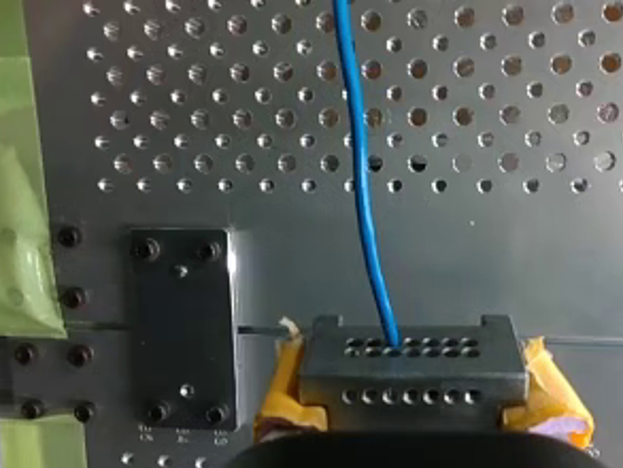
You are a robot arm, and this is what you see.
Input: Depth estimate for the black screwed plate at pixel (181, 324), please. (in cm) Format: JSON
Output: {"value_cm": 30.9}
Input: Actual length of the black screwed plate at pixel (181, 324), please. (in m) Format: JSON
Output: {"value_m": 0.098}
